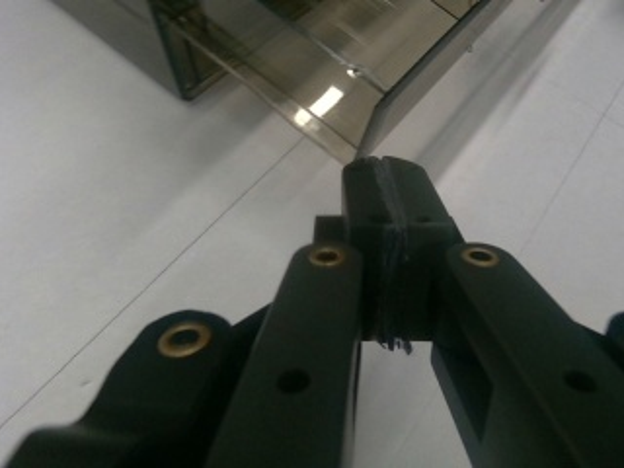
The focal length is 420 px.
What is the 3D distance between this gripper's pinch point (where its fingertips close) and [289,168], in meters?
0.06

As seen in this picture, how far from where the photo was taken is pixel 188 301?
13.8 centimetres

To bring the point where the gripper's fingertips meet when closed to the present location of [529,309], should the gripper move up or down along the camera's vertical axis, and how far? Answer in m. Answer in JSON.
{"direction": "down", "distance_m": 0.016}

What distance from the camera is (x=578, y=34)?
20.0cm

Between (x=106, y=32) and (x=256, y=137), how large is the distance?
7.1 centimetres

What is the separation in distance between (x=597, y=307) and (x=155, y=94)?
185 mm

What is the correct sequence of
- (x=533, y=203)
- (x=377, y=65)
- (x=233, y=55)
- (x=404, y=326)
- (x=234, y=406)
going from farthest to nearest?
(x=377, y=65)
(x=533, y=203)
(x=233, y=55)
(x=404, y=326)
(x=234, y=406)

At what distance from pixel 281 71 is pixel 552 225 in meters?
0.12

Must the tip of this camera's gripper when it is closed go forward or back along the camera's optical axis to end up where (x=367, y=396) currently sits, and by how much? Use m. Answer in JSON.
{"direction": "forward", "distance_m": 0.021}

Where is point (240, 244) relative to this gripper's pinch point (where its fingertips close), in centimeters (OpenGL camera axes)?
(-3.9, -0.8, -4.0)

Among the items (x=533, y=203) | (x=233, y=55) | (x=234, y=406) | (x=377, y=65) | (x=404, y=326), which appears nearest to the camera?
(x=234, y=406)

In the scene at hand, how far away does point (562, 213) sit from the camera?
0.16 m

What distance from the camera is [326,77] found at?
0.359 feet

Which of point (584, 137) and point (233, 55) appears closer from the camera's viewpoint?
point (233, 55)

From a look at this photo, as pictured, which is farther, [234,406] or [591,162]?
[591,162]

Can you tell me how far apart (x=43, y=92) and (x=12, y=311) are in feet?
0.28

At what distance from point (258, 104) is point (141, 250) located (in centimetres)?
7.2

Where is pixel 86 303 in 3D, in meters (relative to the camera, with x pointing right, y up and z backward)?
(-0.069, -0.021, -0.137)

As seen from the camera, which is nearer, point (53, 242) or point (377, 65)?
point (53, 242)

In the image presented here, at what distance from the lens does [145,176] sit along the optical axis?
0.16 metres

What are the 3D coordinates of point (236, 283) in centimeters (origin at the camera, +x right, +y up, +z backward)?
(-2.4, -1.6, -14.1)

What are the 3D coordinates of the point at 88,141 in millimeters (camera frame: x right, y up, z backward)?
(-81, 34, -162)

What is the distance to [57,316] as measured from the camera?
0.444 ft

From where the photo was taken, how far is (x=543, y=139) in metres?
0.17

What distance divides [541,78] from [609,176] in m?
0.06

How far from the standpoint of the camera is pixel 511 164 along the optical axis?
0.17 meters

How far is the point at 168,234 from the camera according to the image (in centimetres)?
14.7
